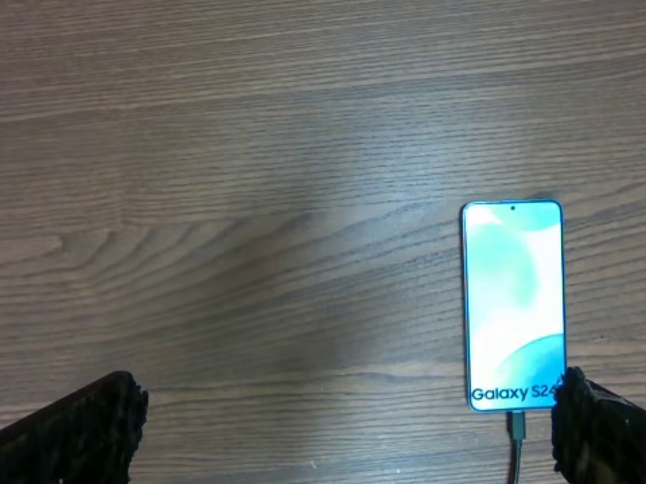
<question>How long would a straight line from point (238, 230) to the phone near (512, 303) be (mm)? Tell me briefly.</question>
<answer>The Euclidean distance from point (238, 230) to the phone near (512, 303) measures 211 millimeters.</answer>
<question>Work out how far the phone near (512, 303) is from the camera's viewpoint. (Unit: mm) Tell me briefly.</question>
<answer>The camera sees the phone near (512, 303) at a depth of 317 millimeters.</answer>
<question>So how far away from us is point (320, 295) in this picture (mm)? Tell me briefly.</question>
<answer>The z-distance from the camera to point (320, 295) is 331 millimeters.</answer>
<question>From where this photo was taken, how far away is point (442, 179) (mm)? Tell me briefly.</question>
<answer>Point (442, 179) is at a depth of 326 millimeters.</answer>
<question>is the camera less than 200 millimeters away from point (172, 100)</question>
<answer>no</answer>
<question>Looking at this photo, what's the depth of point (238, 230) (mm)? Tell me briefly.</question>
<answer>Point (238, 230) is at a depth of 332 millimeters.</answer>
